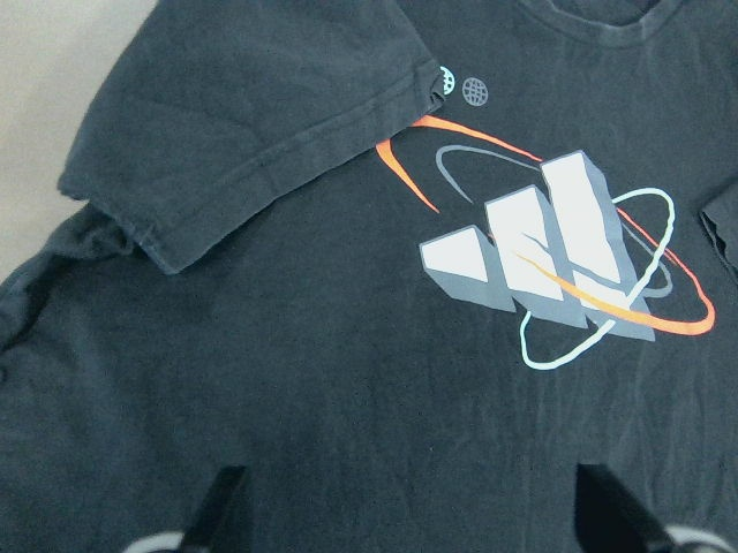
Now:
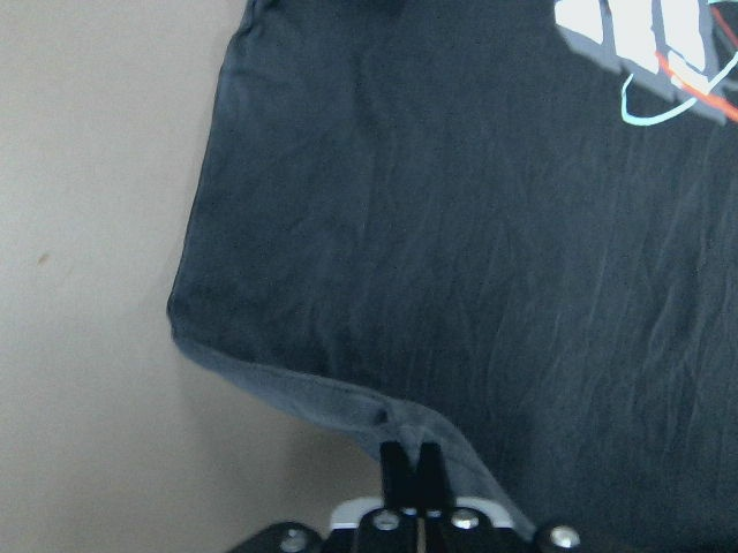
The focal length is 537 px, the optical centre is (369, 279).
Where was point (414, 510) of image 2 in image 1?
on the gripper
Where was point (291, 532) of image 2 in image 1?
on the gripper
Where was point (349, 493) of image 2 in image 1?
out of view
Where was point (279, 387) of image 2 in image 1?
out of view
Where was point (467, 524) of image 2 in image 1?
out of view
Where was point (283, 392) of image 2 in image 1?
out of view
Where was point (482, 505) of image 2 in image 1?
out of view
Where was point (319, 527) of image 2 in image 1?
out of view
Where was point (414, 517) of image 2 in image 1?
on the gripper
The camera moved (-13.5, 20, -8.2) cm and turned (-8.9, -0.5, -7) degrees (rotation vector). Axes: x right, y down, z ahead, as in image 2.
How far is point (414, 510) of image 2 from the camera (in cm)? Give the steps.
Same point in image 1: it moves with the camera, so can't triangulate
Depth ≈ 11.5 cm
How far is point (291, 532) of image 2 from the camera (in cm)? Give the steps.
Same point in image 1: it moves with the camera, so can't triangulate
Depth ≈ 10.2 cm
